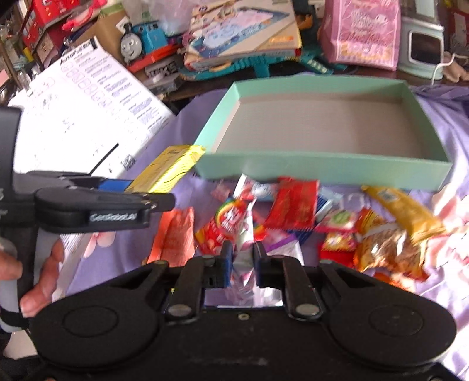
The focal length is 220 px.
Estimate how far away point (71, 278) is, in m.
0.307
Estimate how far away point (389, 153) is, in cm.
28.4
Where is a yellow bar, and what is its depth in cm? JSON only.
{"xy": [407, 211], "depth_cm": 17.6}
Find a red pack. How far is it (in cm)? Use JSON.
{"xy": [296, 202], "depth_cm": 25.1}
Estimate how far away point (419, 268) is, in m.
0.146
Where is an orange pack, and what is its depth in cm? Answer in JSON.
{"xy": [176, 231], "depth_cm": 26.5}
